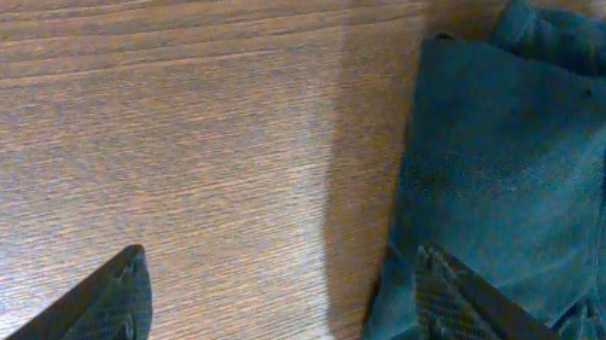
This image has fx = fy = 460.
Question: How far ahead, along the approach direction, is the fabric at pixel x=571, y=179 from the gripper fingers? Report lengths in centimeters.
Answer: about 7.7 cm

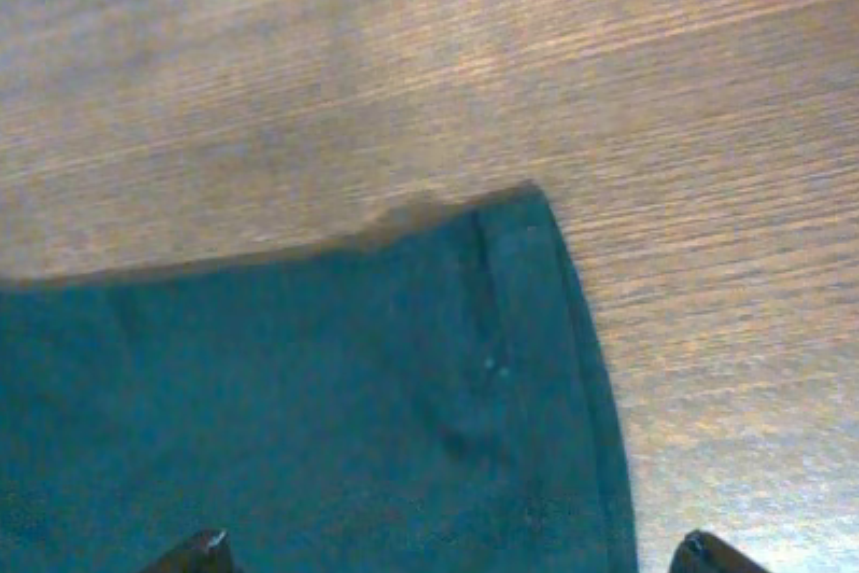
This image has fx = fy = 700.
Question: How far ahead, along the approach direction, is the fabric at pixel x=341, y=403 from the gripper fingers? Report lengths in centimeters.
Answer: about 14.1 cm

